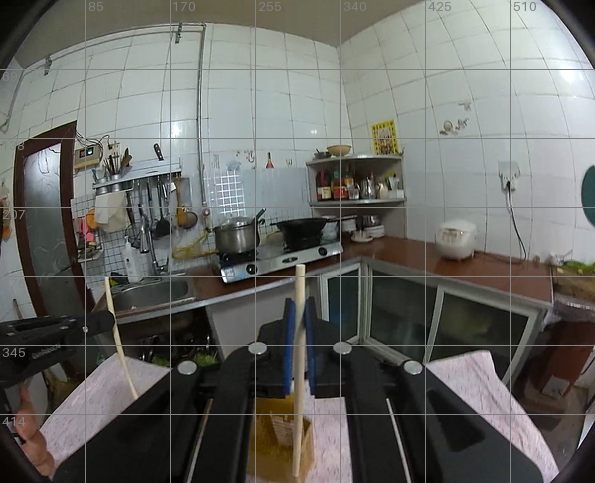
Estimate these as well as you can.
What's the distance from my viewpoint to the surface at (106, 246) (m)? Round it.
1.1
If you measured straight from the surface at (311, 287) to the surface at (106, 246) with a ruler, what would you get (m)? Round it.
1.3
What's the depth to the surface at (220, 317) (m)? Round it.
1.0
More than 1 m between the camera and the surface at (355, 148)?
Yes.
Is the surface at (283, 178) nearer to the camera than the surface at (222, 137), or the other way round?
surface at (222, 137)
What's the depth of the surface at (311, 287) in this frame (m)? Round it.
1.3
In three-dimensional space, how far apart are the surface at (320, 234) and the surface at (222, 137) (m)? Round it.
0.9
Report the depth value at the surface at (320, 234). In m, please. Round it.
1.4
